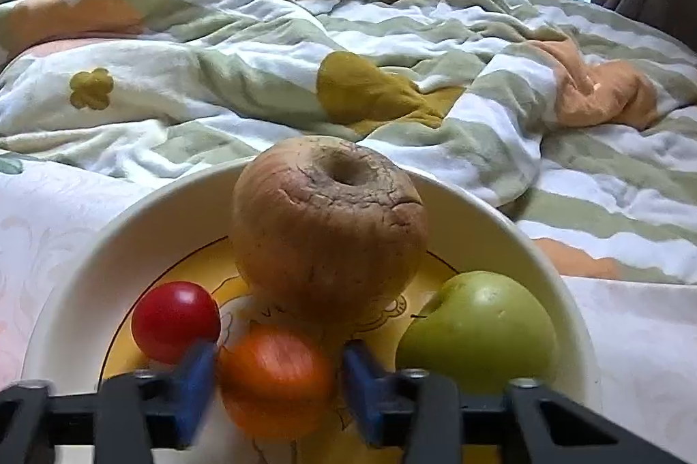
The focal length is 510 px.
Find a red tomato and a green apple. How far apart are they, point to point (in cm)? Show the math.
Red tomato: pixel (174, 315), depth ≈ 17.5 cm
Green apple: pixel (485, 333), depth ≈ 14.0 cm
Gap across the image ≈ 9.8 cm
Depth gap = 17.5 - 14.0 = 3.5 cm
Total distance = √(gap across the image² + depth gap²) = √(9.8² + 3.5²) = 10.4 cm
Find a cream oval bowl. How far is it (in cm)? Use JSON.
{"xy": [174, 222], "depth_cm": 21.3}
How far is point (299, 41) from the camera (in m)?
0.634
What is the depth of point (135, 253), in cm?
20.4
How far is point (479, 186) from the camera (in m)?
0.441
